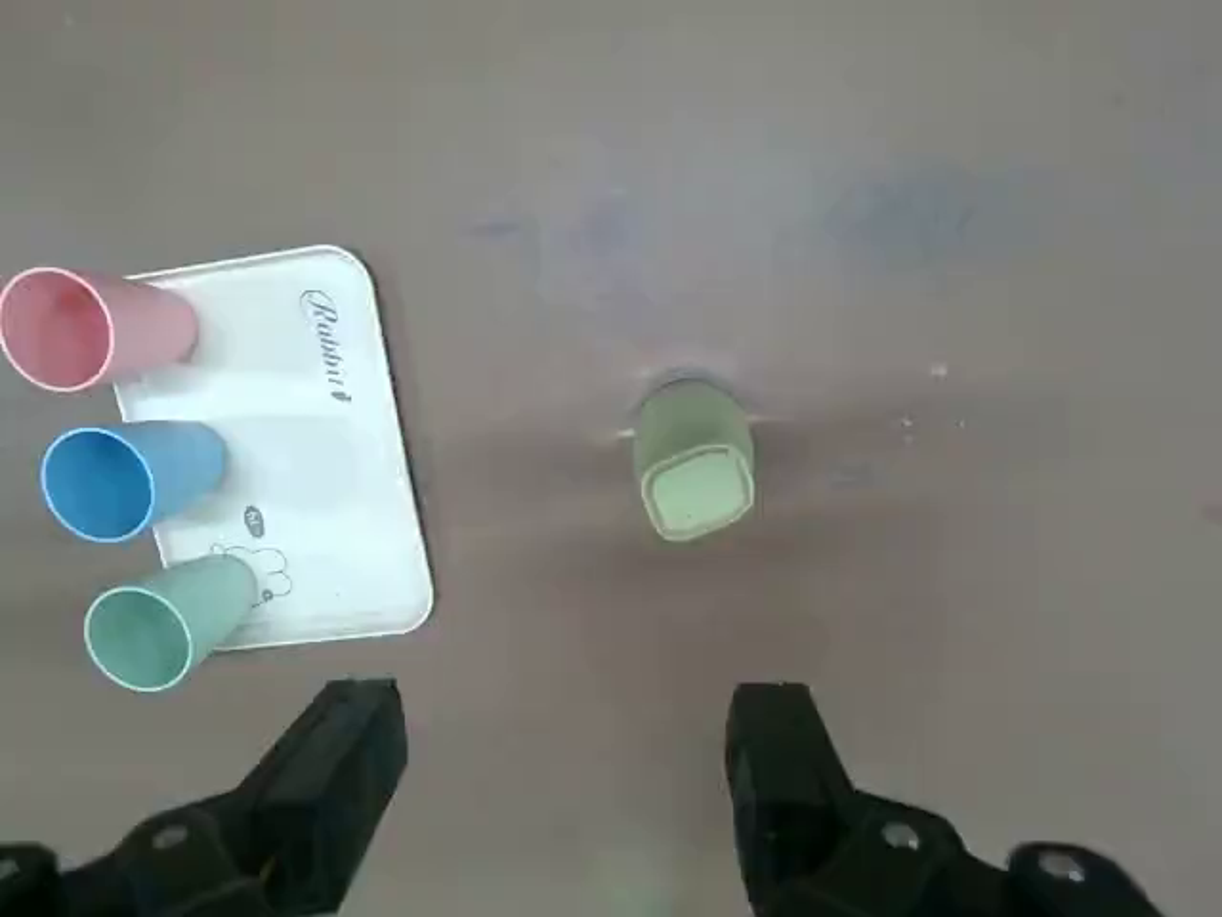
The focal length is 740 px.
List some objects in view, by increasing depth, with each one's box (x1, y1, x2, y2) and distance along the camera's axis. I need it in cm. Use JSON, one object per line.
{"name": "light green cup", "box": [634, 378, 754, 543], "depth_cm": 33.1}
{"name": "pink cup", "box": [0, 267, 197, 394], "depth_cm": 50.8}
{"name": "blue cup", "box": [40, 420, 225, 543], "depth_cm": 53.1}
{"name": "light green cup", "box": [84, 556, 258, 693], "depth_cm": 55.1}
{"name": "white rectangular tray", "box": [115, 246, 433, 650], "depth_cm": 56.5}

